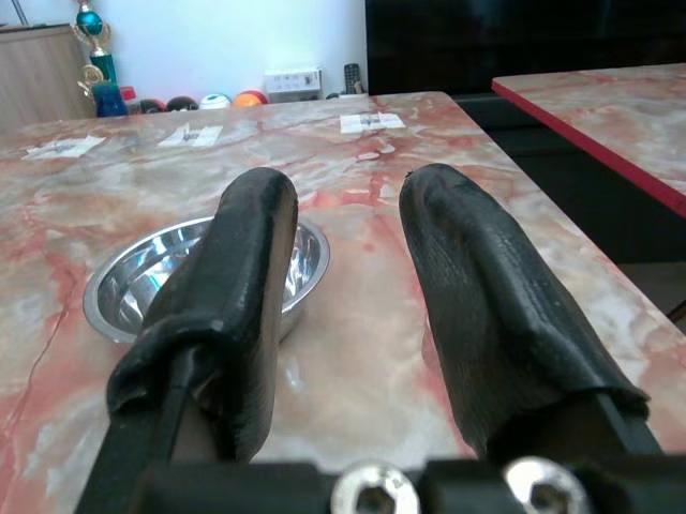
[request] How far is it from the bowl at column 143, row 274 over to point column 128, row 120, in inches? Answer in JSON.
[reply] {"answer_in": 28.2}
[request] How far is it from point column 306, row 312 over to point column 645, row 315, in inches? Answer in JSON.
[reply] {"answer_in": 8.7}
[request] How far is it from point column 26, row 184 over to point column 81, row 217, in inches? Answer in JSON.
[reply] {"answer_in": 7.6}
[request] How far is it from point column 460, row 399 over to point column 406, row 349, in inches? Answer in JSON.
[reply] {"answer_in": 7.4}
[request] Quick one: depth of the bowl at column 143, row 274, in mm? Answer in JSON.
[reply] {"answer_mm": 299}
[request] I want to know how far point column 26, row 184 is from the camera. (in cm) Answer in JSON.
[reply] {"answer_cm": 58.3}
